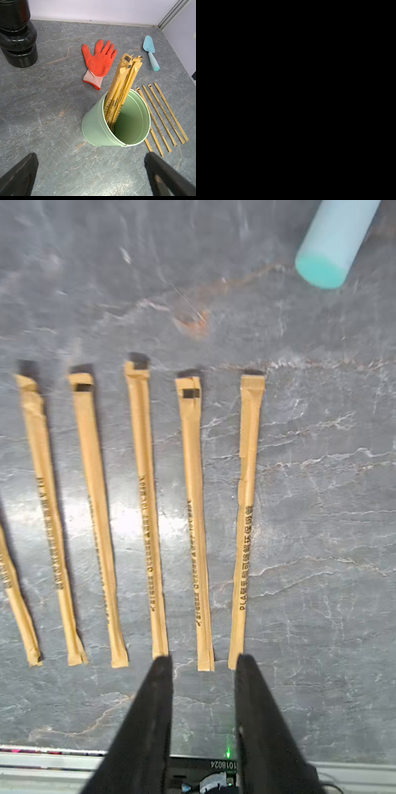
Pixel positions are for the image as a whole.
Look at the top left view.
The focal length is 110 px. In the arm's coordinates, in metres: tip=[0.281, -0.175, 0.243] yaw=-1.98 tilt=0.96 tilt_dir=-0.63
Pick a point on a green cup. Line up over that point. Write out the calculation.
Green cup: pixel (93, 128)
Where the gripper would land: (63, 155)
Offset right in the picture ≈ 0.048 m
Offset up in the picture ≈ 0.049 m
Picture right, in the arm's axes = (cos(yaw), sin(yaw)) = (cos(-1.98), sin(-1.98)) = (-0.398, -0.917)
Picture up, in the arm's axes = (-sin(yaw), cos(yaw)) = (0.917, -0.398)
Move = offset right × picture right + offset up × picture up = 0.048 × (-0.398, -0.917) + 0.049 × (0.917, -0.398) = (0.026, -0.064) m
Goal = tip + move = (0.281, -0.175) + (0.026, -0.064) = (0.307, -0.239) m
Distance to move = √(0.026² + (-0.064)²) = 0.069 m
Lined up before moving (within 0.02 m)? 0.069 ≥ 0.02, so no
